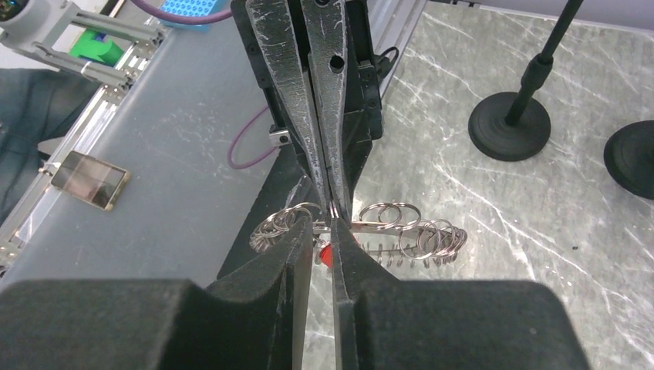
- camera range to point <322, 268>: 483 mm
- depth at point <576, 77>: 501 mm
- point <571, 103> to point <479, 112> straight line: 134 mm
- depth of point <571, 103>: 489 mm
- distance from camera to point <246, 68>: 640 mm
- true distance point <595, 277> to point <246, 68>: 637 mm
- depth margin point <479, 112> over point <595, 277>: 90 mm
